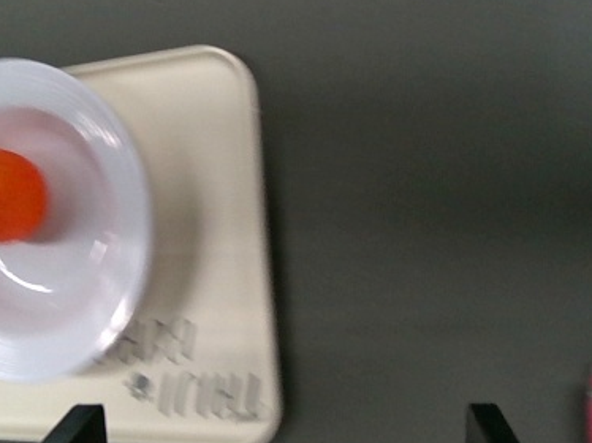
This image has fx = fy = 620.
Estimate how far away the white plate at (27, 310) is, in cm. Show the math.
Actual size ≈ 23.5 cm
Edges: (22, 60), (22, 380)
Size in the image = 380 − 60 = 320 px
Distance from the camera = focal length × actual size / size in the image = 620 × 23.5 / 320 = 45.5 cm
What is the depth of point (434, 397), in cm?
37.7
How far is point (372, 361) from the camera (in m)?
0.39
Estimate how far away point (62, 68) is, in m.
0.44
